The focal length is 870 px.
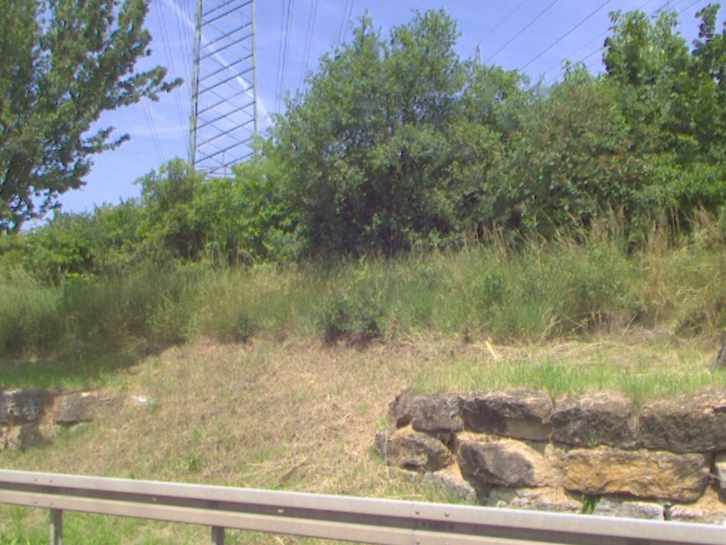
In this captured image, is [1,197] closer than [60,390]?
No

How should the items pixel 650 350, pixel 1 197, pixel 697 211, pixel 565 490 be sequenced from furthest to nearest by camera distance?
1. pixel 1 197
2. pixel 697 211
3. pixel 650 350
4. pixel 565 490

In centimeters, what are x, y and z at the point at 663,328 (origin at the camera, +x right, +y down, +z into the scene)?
(350, 62, 1006)

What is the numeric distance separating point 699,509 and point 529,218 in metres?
6.15

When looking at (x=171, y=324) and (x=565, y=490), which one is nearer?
(x=565, y=490)

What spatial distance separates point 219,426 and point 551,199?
5394 millimetres

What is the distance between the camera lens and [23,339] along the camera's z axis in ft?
53.5

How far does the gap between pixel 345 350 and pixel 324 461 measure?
260cm

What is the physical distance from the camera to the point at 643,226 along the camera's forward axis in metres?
11.5

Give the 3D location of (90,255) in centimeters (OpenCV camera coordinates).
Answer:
(-574, -33, 1852)

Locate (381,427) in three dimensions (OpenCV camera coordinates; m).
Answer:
(0.21, 1.64, 9.40)

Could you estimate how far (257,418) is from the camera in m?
10.9

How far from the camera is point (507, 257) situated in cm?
1249

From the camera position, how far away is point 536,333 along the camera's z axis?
1059 centimetres

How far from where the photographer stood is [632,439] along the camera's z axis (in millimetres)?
6936

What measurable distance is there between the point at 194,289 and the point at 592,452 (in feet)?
30.2

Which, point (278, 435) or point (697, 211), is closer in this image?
point (278, 435)

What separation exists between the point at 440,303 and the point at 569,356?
7.87 feet

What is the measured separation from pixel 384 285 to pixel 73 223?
8952mm

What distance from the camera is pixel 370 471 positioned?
8970mm

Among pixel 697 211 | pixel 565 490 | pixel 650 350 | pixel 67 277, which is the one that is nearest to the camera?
pixel 565 490

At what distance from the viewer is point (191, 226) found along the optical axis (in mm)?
17519

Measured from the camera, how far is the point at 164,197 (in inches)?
700
